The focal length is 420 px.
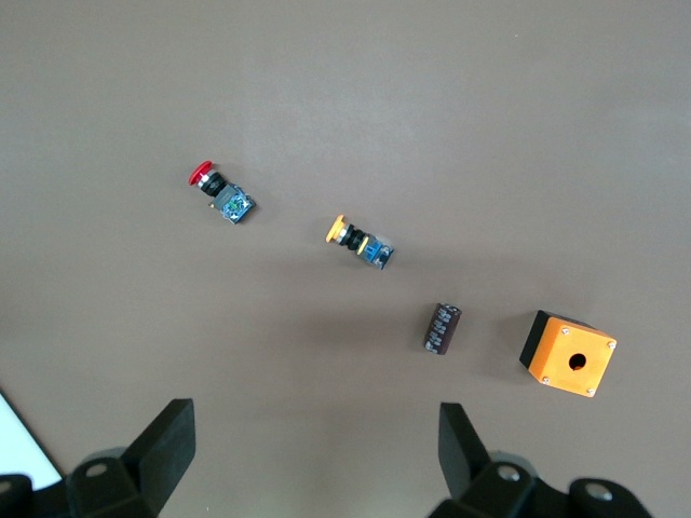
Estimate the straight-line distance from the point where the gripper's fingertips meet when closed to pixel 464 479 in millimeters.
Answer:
64

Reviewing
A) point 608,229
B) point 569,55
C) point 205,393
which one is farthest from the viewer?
point 205,393

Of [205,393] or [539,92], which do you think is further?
[205,393]

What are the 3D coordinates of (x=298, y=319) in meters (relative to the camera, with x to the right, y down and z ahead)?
(-0.066, 0.079, 0.556)

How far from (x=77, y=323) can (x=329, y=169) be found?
39.8 cm

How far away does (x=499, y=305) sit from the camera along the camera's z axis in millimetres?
549

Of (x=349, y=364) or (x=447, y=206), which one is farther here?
(x=349, y=364)

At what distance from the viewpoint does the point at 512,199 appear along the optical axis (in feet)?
1.718

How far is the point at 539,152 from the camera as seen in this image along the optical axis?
51.3 cm

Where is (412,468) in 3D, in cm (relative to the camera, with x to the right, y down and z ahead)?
(9.3, 29.8, 59.4)

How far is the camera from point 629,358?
560 millimetres

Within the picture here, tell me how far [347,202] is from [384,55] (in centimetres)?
18.0

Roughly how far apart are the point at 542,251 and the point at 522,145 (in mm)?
138

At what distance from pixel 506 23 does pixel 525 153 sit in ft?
0.503

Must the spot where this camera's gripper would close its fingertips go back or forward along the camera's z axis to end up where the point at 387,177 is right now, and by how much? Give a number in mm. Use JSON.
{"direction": "forward", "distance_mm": 357}

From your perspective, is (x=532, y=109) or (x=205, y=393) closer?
(x=532, y=109)

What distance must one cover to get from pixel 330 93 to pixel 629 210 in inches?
15.88

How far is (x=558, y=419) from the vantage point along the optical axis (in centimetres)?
57.7

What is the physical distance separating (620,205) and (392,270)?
0.299 metres

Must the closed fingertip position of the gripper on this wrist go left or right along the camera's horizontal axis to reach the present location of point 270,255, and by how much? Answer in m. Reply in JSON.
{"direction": "left", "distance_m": 0.090}

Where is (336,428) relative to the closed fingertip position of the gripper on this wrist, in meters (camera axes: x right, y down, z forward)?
(-0.006, 0.176, 0.420)

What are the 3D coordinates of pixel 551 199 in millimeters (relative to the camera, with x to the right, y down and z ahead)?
(255, -78, 523)

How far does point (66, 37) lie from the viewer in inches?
19.50

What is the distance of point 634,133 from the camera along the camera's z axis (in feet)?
1.665

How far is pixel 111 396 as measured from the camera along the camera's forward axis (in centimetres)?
57.9

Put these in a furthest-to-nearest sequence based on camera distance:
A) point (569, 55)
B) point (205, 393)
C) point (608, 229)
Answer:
point (205, 393)
point (608, 229)
point (569, 55)

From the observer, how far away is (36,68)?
0.502 m
